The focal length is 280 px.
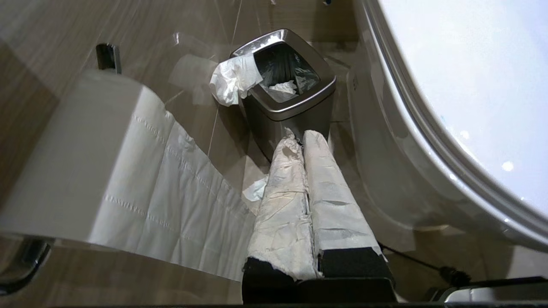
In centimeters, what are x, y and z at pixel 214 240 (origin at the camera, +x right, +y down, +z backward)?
(-6.4, 8.8, -29.9)

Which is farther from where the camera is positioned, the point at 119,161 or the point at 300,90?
the point at 300,90

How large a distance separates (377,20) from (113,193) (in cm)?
46.4

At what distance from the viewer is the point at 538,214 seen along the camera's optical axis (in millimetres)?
275

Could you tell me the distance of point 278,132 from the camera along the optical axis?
2.062 ft

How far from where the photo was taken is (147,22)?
338mm

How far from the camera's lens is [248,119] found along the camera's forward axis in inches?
28.35

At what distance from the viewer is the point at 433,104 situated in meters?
0.34

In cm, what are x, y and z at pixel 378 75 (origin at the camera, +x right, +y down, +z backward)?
(17.2, -13.8, -45.7)

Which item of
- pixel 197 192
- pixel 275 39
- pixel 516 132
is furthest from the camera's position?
pixel 275 39

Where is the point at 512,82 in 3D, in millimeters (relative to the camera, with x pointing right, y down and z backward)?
(297, -95, -341)

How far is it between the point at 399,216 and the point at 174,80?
60.7 centimetres

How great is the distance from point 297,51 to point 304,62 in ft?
0.11

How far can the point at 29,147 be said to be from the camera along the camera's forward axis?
0.656 feet

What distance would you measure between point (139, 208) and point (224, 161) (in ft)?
1.63

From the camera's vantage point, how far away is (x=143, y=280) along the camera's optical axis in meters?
0.34

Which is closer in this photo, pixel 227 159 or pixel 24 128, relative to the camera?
pixel 24 128

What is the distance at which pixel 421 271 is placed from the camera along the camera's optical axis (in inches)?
25.28

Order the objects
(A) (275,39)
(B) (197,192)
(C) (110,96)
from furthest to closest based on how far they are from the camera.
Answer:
(A) (275,39) → (B) (197,192) → (C) (110,96)

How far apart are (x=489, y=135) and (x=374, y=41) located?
0.24 metres

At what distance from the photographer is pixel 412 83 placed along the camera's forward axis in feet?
1.21

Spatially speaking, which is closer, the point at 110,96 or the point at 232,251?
the point at 110,96

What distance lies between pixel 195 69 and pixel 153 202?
363 mm
